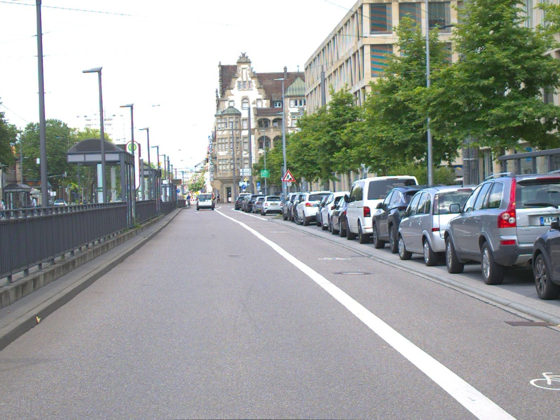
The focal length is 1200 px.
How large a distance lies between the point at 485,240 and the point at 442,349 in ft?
28.6

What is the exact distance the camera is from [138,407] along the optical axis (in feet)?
26.5

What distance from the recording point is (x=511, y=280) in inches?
751

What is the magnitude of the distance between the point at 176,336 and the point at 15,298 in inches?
117

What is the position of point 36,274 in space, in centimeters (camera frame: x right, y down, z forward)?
(-347, 91, 1704)

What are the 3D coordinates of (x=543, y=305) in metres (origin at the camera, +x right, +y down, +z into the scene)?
(3.50, 1.25, 16.02)

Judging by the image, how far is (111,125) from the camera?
3288cm

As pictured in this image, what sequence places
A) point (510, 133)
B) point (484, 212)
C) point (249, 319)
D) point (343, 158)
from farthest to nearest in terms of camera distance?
point (343, 158) → point (510, 133) → point (484, 212) → point (249, 319)

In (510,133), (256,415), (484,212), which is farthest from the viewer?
(510,133)

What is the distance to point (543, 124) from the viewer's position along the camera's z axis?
3591 cm

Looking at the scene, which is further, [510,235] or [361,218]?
[361,218]

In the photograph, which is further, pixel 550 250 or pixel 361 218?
pixel 361 218

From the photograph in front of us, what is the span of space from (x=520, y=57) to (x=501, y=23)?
178 centimetres

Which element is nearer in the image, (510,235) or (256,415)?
(256,415)

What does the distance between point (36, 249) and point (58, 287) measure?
72 cm

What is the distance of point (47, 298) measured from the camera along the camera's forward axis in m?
15.7

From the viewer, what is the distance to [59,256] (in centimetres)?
1949

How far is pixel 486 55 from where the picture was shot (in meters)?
38.4

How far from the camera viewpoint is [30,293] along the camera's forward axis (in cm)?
1569

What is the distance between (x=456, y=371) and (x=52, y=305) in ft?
20.8

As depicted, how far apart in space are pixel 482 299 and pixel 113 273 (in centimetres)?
776

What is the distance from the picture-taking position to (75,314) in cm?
1466

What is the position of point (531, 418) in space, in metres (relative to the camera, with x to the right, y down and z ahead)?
(1.64, 1.35, 7.84)
